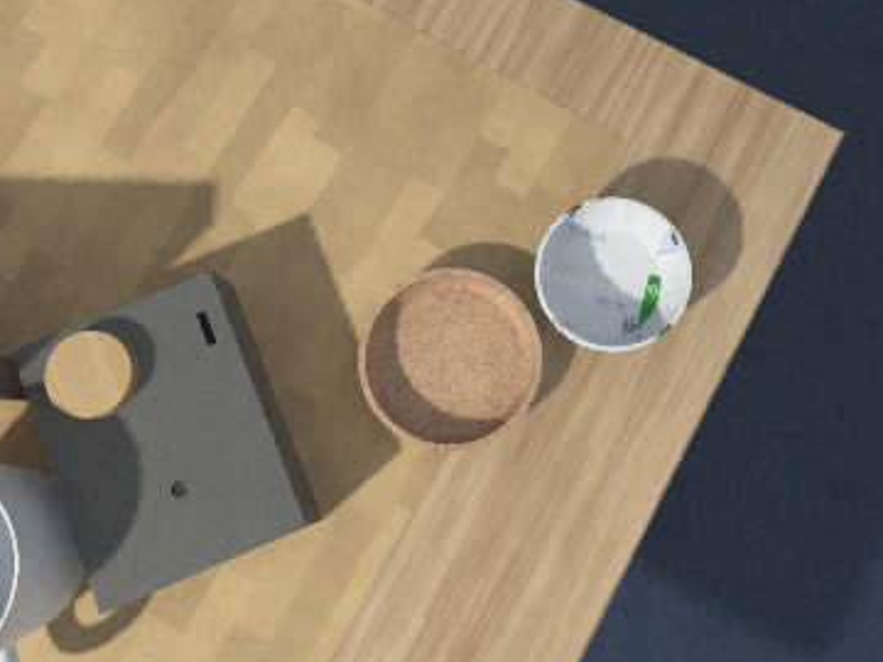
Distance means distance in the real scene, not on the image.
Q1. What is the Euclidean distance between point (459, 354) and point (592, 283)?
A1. About 2.9 in

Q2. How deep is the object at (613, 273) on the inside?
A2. About 1.0 in

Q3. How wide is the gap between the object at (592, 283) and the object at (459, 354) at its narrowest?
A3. About 0.3 in

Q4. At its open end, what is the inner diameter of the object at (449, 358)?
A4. About 3.2 in

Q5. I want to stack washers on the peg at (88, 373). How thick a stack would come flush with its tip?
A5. About 0.3 in

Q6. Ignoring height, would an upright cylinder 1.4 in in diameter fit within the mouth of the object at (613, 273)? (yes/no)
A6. Yes

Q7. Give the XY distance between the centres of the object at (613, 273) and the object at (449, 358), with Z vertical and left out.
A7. About 3.4 in

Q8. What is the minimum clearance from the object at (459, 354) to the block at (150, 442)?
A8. About 1.7 in

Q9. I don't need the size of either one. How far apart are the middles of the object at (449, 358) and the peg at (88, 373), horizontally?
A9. About 6.3 in

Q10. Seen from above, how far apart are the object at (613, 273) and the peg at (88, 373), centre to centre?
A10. About 9.4 in

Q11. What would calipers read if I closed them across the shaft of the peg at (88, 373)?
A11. About 1.5 in

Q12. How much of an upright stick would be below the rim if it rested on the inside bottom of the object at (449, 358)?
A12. About 0.5 in

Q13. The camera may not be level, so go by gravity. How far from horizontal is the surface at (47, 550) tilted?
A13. About 87 deg

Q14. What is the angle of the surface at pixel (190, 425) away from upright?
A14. About 90 deg

